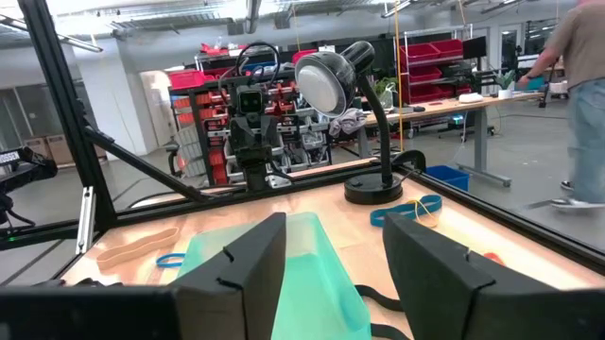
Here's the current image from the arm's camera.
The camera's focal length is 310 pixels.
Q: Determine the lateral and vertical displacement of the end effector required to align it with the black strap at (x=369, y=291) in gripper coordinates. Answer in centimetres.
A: 6.7 cm to the right, 20.8 cm down.
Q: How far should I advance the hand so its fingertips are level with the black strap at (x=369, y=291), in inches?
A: 7.8 in.
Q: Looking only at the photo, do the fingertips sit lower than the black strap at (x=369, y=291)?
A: No.
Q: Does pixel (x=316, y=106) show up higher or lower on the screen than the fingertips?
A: Higher.
